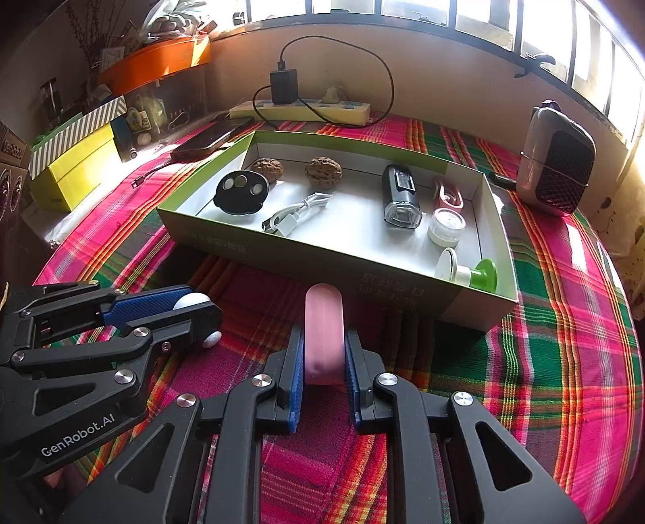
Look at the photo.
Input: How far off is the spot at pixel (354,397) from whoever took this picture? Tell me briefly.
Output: The camera is 0.072 m from the spot at pixel (354,397).
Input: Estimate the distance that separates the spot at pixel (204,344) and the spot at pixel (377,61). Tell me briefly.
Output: Looks like 0.517 m.
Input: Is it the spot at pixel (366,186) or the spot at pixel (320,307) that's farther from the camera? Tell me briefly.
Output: The spot at pixel (366,186) is further away.
